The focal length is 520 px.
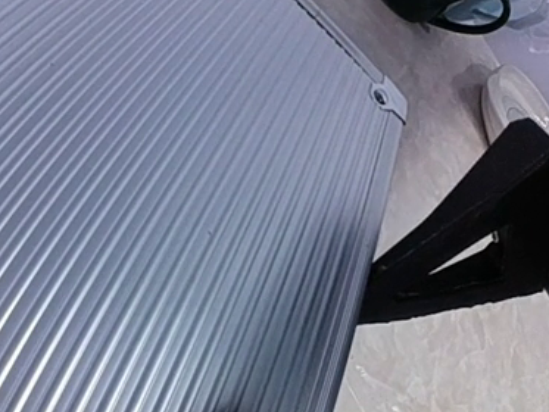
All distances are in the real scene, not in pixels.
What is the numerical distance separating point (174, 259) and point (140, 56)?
5.0 centimetres

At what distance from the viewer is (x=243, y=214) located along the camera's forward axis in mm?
122

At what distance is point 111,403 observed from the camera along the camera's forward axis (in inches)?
3.35

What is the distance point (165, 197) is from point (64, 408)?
0.049 metres

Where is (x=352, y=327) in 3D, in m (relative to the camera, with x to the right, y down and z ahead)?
(0.020, 0.032, 0.133)

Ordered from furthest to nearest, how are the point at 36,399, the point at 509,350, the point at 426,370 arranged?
the point at 509,350
the point at 426,370
the point at 36,399

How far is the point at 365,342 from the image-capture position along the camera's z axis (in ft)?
0.741

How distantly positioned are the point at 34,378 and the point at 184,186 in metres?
0.053

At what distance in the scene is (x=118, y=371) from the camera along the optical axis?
0.290 feet

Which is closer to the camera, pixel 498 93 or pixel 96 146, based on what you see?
pixel 96 146

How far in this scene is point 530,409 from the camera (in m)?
0.306

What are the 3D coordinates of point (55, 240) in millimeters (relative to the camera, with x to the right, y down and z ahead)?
(-40, 6, 90)

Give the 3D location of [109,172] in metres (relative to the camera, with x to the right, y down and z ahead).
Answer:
(-0.034, -0.007, 0.102)

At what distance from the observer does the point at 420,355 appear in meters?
0.249

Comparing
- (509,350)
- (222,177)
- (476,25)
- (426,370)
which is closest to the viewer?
(222,177)

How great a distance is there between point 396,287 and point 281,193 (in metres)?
0.046

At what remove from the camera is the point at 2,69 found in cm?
9.3

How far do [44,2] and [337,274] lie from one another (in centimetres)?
10.0

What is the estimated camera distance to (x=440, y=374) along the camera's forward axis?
255 millimetres

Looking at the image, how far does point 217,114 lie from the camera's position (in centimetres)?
12.9

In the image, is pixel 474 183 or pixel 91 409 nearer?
pixel 91 409

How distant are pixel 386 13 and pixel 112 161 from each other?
0.319m
